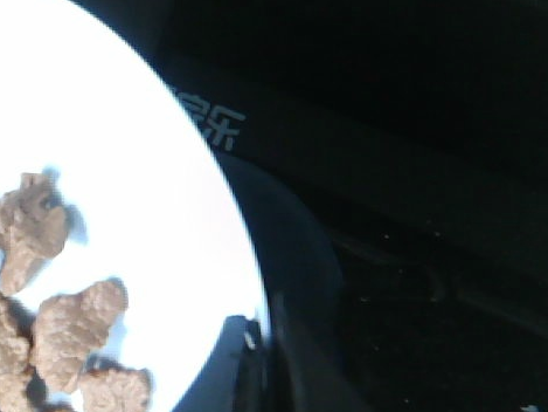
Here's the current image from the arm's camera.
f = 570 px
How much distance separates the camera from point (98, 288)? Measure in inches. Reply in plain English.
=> Point (98, 288) sits 5.6 in from the camera.
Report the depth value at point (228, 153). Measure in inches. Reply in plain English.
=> The distance from the camera to point (228, 153) is 8.2 in.
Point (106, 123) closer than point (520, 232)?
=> yes
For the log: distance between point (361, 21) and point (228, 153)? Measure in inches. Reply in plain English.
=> Point (361, 21) and point (228, 153) sit about 2.6 in from each other.
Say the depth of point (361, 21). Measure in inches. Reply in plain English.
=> The scene depth at point (361, 21) is 8.1 in.
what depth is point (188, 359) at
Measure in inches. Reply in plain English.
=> The camera sees point (188, 359) at a depth of 5.2 in.
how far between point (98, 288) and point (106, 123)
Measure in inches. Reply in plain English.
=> The distance of point (98, 288) from point (106, 123) is about 1.6 in.
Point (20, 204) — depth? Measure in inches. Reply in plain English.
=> The distance between the lens and point (20, 204) is 5.6 in.
